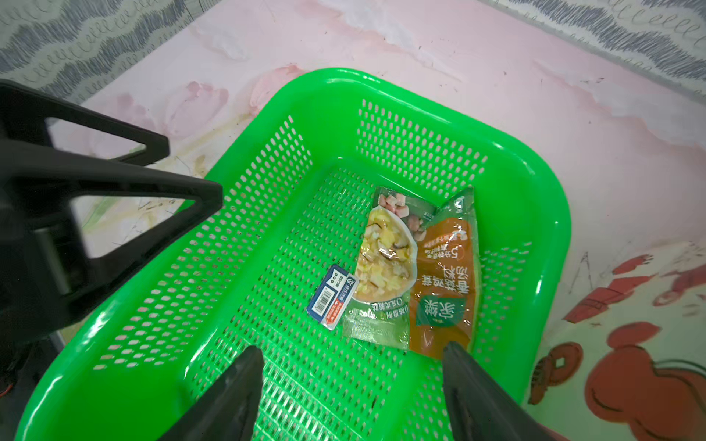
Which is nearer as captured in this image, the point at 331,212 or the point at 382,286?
the point at 382,286

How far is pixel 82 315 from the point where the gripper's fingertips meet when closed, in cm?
11.1

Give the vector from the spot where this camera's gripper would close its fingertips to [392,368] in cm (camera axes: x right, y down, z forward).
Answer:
(3.9, 8.3, 13.6)

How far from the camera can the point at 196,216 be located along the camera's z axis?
135 mm

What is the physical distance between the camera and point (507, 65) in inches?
13.97

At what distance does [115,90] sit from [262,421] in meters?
0.49

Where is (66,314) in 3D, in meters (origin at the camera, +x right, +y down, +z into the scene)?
(-0.111, 0.036, 0.096)

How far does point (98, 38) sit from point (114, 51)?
25mm

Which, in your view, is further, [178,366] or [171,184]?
[178,366]

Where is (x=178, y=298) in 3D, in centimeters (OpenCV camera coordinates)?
(-14.8, 6.7, 21.3)

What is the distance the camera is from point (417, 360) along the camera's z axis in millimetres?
228

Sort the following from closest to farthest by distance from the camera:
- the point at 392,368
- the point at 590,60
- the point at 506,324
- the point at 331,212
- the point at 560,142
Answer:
the point at 506,324 → the point at 392,368 → the point at 331,212 → the point at 560,142 → the point at 590,60

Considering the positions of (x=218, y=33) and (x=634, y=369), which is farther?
(x=218, y=33)

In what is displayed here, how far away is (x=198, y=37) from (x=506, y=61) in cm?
49.3

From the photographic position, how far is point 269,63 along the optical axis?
38.7 cm

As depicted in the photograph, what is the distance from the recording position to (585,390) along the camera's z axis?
0.480 ft

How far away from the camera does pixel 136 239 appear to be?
0.393 feet

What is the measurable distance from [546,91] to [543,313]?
0.32 metres

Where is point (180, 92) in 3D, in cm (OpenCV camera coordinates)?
(-25.9, -17.5, 37.8)

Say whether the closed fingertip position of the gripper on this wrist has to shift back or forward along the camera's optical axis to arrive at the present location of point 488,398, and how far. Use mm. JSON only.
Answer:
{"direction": "back", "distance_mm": 29}

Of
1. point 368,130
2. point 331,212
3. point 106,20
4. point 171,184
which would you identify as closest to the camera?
point 171,184

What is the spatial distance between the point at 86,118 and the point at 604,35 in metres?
0.60

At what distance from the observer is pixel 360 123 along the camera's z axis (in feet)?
0.86

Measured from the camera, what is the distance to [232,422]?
0.247 ft

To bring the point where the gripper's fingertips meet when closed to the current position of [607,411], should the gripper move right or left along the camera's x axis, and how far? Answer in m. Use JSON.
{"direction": "right", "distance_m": 0.134}

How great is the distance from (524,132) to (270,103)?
12.29 inches

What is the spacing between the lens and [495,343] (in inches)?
6.64
